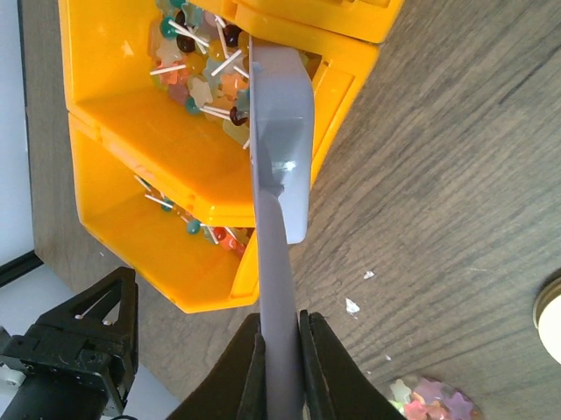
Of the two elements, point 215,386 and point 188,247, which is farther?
point 188,247

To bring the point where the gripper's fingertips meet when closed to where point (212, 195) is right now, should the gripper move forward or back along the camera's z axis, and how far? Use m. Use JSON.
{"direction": "forward", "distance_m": 0.121}

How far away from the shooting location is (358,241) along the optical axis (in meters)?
0.266

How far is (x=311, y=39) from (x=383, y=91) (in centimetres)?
6.6

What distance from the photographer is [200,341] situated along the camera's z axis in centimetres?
48.0

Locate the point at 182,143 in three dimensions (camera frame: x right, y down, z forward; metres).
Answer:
(-0.069, -0.048, 0.246)

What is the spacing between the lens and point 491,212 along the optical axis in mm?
206

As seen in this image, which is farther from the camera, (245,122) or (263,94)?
(245,122)

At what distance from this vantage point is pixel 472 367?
0.264 metres

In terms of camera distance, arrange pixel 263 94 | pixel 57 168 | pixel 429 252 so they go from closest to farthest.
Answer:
1. pixel 263 94
2. pixel 429 252
3. pixel 57 168

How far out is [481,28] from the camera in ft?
0.556

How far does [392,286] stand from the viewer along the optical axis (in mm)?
269

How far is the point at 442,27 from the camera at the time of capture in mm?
177

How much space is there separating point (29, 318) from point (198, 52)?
0.682 metres

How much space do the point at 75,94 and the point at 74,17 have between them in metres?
0.050

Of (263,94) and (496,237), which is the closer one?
(263,94)

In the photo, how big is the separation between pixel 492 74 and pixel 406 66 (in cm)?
4.4

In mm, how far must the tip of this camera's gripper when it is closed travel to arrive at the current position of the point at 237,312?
318

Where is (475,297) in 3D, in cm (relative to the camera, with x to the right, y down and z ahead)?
(13.7, 6.2, 23.7)

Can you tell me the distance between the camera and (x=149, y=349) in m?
0.591

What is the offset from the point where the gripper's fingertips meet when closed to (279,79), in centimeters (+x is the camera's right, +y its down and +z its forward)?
(-0.1, -8.1, 2.5)

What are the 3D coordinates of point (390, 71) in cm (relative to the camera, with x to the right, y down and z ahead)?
(6.6, -8.2, 20.0)

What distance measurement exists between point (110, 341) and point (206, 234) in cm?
13.2

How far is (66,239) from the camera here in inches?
22.23

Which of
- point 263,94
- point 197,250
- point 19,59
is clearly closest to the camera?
point 263,94

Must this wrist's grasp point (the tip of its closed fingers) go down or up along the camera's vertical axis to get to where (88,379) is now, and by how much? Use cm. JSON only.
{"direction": "down", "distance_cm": 7.5}

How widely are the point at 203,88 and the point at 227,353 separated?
0.229 m
